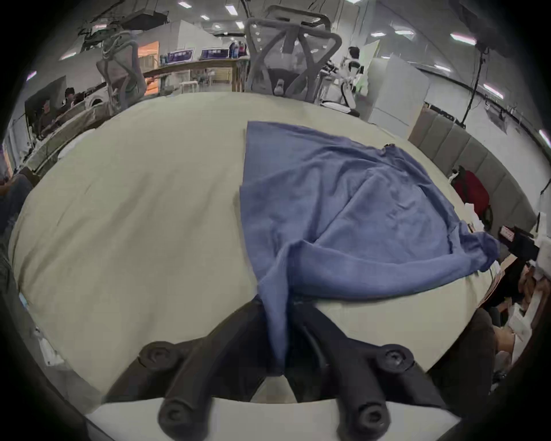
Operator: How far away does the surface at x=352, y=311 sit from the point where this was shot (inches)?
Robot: Roughly 4.8 inches.
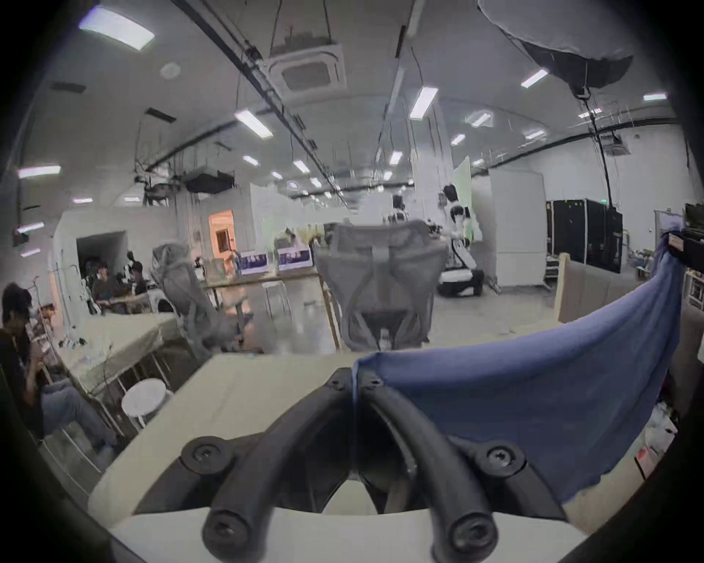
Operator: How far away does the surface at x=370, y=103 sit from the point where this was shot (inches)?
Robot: Roughly 182.5 inches.
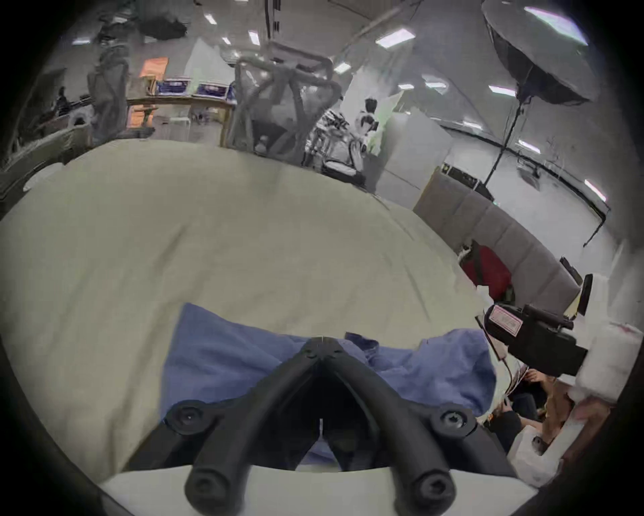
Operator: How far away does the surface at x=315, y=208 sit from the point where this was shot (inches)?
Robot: Roughly 21.8 inches.
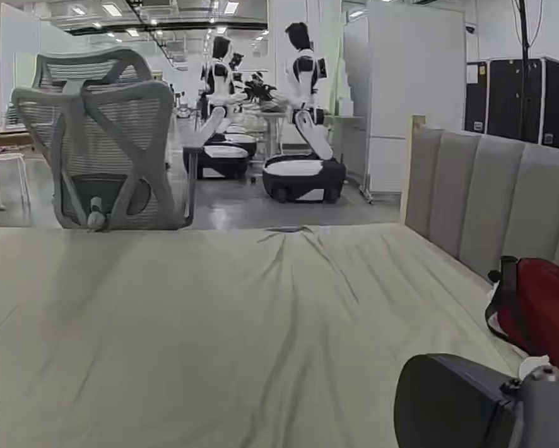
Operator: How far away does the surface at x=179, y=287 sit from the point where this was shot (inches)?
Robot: Roughly 31.0 inches.
